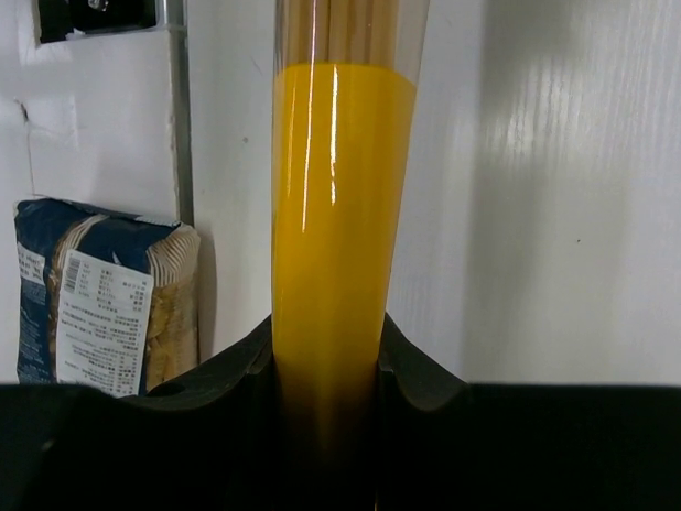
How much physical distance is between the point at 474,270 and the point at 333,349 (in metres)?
0.186

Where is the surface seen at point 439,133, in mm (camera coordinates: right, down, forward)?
(58, -71, 251)

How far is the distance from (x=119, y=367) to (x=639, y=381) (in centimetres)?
31.1

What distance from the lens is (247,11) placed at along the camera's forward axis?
0.916ft

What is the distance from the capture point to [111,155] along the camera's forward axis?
0.333m

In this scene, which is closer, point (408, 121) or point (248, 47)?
point (408, 121)

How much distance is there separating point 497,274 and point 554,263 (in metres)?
0.032

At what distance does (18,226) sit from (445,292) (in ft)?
0.936

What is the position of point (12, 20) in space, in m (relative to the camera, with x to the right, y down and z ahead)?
(-0.261, -0.188, 0.347)

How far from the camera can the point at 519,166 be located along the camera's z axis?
0.783 ft

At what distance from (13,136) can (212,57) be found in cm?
20.8

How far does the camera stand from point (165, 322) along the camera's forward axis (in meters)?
0.279

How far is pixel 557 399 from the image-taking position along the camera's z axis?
33 millimetres

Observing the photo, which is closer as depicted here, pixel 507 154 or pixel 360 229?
pixel 360 229

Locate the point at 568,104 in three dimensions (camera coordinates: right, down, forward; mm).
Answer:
(121, -80, 225)

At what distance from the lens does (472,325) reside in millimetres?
264

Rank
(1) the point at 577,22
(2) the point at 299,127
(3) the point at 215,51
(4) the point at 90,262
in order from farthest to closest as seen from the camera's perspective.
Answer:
(3) the point at 215,51 > (4) the point at 90,262 > (1) the point at 577,22 > (2) the point at 299,127

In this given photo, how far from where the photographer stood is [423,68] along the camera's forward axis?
0.811 ft

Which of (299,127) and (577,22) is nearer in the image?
(299,127)

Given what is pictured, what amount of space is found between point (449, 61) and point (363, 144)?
0.187 meters

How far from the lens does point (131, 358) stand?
0.276 metres

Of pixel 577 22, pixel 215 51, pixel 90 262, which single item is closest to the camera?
pixel 577 22

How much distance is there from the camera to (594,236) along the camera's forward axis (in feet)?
0.760
